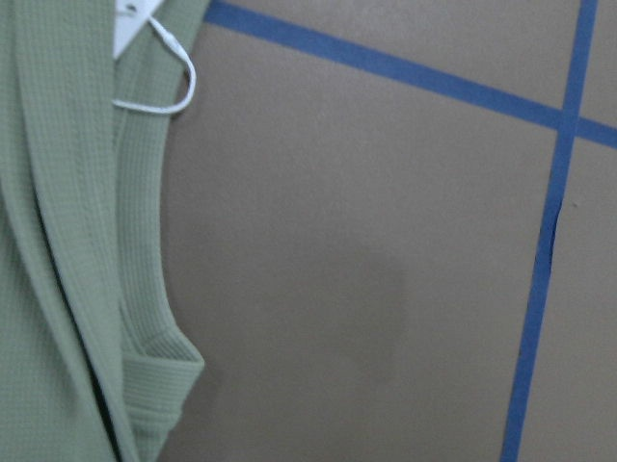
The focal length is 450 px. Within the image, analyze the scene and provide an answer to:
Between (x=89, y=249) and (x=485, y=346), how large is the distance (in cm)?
18.6

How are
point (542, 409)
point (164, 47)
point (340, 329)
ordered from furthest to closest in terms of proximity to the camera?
point (542, 409) → point (340, 329) → point (164, 47)

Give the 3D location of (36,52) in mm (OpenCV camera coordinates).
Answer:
(-98, -64, 160)

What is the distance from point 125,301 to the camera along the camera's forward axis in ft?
0.584

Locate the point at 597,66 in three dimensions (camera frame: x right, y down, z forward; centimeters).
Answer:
(15.2, -8.6, 23.4)

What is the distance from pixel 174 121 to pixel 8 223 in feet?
0.237

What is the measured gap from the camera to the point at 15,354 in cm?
16.1

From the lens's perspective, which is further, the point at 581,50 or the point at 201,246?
the point at 581,50

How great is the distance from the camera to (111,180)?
0.173m

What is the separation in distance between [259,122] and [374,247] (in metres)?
0.077

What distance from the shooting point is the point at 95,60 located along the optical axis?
0.168 meters

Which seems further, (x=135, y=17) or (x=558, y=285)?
(x=558, y=285)

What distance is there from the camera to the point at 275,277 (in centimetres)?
19.6

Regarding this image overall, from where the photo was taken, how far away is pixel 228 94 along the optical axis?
0.190 m

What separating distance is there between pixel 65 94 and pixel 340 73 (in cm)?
11.3

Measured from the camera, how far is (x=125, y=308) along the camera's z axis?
7.00 inches

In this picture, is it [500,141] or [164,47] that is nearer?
[164,47]

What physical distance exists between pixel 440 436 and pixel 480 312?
6.3cm

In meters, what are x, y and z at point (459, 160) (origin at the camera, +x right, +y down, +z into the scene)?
(0.072, -0.034, 0.216)

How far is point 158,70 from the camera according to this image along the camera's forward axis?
180 mm

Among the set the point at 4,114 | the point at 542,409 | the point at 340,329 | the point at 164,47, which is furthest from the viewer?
the point at 542,409

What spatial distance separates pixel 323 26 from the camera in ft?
0.656

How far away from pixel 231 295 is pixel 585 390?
19.2 cm
